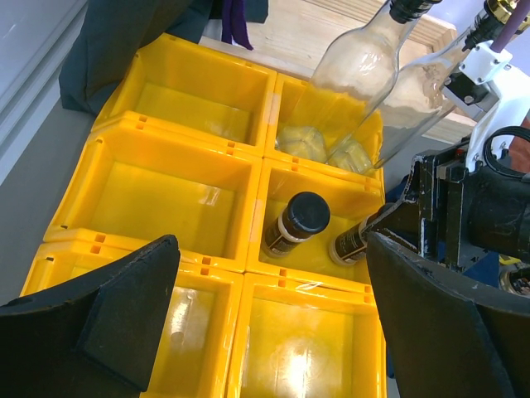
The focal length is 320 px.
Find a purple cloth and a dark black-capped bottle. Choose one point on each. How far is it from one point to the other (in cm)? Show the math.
Purple cloth: pixel (234, 24), depth ≈ 38.7 cm
Dark black-capped bottle: pixel (304, 219), depth ≈ 28.9 cm
Gap across the image ≈ 24.0 cm
Depth gap = 38.7 − 28.9 = 9.8 cm
Straight-line distance = √(gap across the image² + depth gap²) = √(24.0² + 9.8²) = 25.9 cm
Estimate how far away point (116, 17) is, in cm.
22.9
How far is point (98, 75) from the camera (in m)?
0.293
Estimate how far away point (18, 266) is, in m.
0.304
